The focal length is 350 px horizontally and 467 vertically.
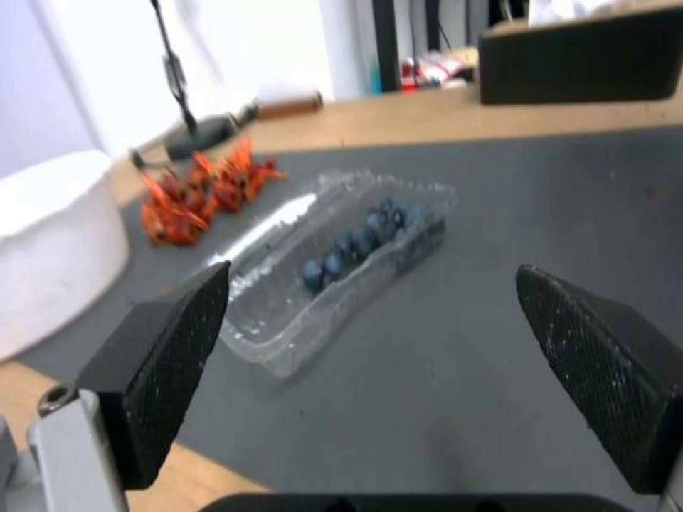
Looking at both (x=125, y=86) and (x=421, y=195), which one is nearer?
(x=421, y=195)

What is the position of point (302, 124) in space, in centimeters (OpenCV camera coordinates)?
(-8.1, -20.0, 68.4)

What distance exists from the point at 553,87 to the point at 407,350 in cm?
41.2

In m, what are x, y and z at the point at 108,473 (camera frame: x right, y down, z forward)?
(-0.040, 0.027, 0.058)

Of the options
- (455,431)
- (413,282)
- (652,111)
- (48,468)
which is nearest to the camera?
(48,468)

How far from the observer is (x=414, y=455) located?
0.614ft

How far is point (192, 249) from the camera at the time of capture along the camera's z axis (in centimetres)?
41.2

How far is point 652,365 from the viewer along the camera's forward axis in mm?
70

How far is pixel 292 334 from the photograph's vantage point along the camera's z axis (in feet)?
0.878

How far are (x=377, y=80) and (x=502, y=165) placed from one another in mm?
598

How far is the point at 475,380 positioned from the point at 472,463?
42 millimetres

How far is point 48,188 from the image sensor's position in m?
0.450

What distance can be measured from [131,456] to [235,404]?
178mm

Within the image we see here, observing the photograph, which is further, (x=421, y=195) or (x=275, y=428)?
(x=421, y=195)

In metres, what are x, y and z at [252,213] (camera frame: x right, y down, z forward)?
(-0.117, -0.044, 0.445)

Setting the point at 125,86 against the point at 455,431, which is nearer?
the point at 455,431

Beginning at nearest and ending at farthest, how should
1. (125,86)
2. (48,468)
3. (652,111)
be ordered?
(48,468) < (652,111) < (125,86)

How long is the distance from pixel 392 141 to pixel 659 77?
32.5cm

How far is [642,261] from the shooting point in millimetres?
245

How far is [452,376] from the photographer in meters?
0.216

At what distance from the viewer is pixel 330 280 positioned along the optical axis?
30.1 centimetres

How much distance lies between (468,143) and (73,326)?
48.3cm

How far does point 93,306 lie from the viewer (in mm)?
373
